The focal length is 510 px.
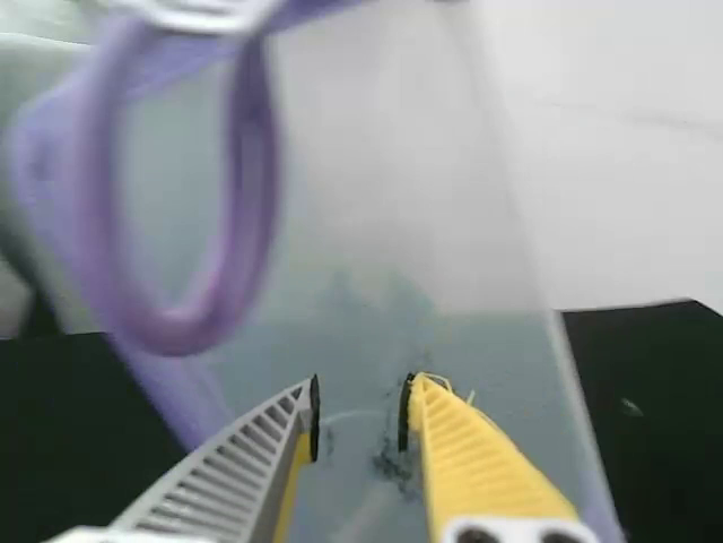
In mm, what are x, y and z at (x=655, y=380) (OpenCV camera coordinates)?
(293, 110, 493)

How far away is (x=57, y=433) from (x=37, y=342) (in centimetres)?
11.1

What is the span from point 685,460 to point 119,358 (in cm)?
45.8

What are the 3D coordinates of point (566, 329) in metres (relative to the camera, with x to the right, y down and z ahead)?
(0.237, 0.070, 0.562)

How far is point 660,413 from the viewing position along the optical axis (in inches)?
17.66

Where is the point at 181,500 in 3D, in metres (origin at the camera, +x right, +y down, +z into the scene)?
(-0.027, 0.037, 0.082)

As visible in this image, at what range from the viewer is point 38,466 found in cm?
32.3

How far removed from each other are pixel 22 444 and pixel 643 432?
0.466 metres

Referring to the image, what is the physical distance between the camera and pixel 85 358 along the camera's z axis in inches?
16.54

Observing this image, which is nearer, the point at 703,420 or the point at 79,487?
the point at 79,487

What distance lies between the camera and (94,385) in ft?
1.291

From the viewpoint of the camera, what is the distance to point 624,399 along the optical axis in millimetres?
459

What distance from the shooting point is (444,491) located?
8.7cm

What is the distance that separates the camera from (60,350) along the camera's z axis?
0.425 meters

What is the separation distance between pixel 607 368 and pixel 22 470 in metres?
0.490

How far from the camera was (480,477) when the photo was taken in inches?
3.59

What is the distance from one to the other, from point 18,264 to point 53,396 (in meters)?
0.250

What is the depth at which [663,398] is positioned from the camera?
46.8 cm

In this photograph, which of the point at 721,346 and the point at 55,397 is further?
the point at 721,346

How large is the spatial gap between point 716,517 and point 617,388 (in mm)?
138
